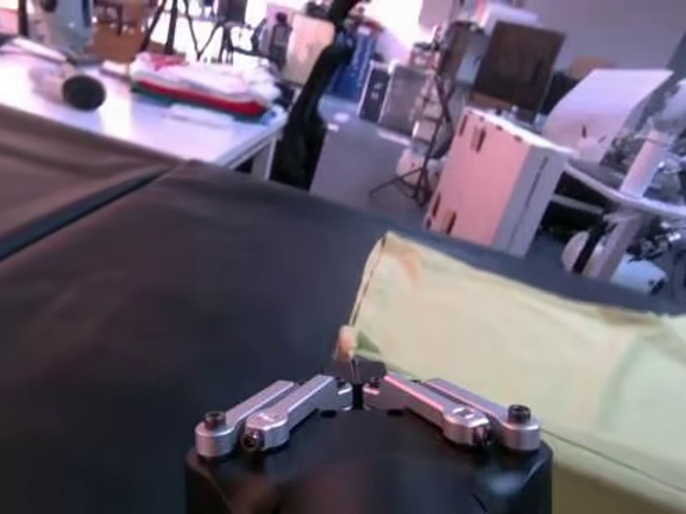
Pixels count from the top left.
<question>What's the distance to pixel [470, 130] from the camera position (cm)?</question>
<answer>163.7 cm</answer>
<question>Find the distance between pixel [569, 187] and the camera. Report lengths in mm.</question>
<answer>3741 mm</answer>
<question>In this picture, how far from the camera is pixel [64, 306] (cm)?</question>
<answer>31.7 cm</answer>
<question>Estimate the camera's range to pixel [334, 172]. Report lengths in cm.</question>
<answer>373.0 cm</answer>
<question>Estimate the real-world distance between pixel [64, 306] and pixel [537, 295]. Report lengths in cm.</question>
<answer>48.5 cm</answer>
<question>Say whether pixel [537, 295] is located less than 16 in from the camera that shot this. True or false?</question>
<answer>false</answer>
